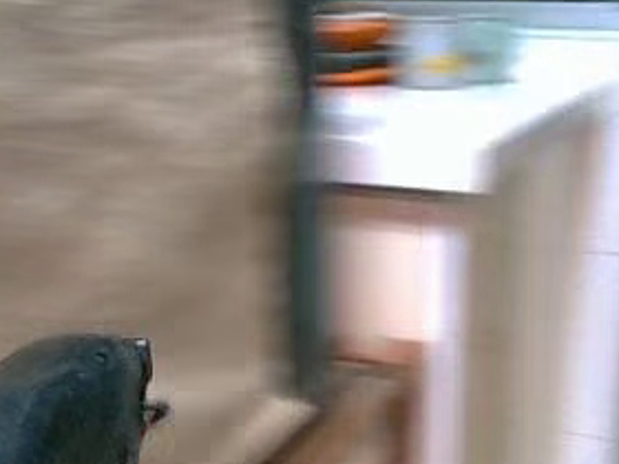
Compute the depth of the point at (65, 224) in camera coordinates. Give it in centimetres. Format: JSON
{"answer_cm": 34.7}
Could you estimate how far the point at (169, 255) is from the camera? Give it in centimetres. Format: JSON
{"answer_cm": 40.7}
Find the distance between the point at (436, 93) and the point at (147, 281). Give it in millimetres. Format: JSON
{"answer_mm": 593}
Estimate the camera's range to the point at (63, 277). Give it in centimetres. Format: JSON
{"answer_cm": 34.6}
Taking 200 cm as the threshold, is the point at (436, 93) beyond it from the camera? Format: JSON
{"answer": false}
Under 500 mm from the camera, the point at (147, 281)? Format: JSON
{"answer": true}
